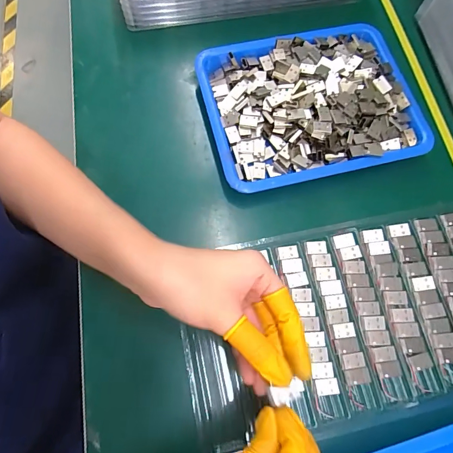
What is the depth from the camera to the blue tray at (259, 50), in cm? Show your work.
Edge pixels: (209, 126), (405, 82)
Actual size parallel to the image plane: about 21.4 cm
Size in the image = sqrt((405 - 209)^2 + (126 - 82)^2) = 201 px
Focal length: about 360 px
Distance from the camera = focal length * actual size / size in the image = 360 * 21.4 / 201 = 38.3 cm
